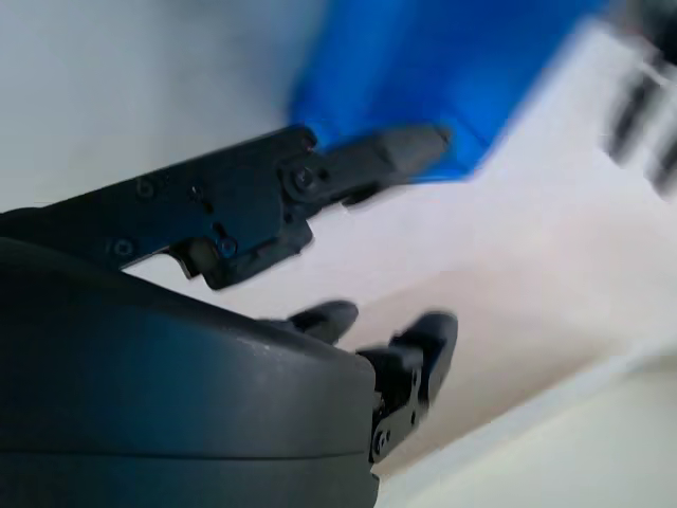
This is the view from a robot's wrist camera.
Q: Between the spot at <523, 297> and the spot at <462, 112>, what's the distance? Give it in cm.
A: 51.9 centimeters
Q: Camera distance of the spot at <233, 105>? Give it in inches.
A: 11.6 inches
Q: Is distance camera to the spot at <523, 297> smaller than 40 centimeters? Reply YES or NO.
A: NO
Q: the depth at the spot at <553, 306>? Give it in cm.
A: 76.1 centimeters
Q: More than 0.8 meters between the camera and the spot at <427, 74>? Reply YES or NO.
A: NO
